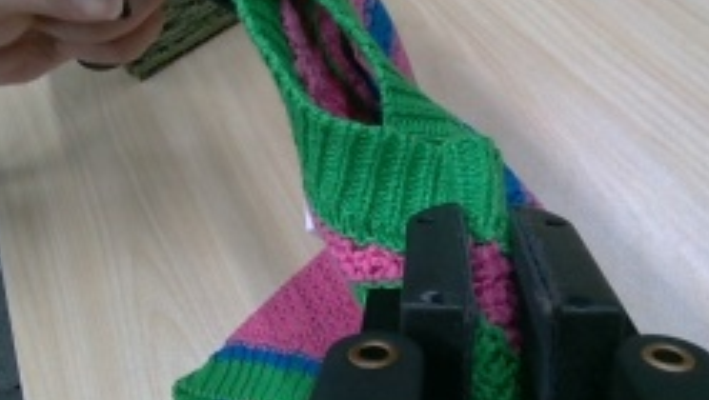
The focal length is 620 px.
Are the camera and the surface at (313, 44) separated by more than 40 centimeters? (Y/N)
N
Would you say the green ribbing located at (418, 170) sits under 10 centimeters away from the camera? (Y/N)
N
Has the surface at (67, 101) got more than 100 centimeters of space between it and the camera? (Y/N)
N
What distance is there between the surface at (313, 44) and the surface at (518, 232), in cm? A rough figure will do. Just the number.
9
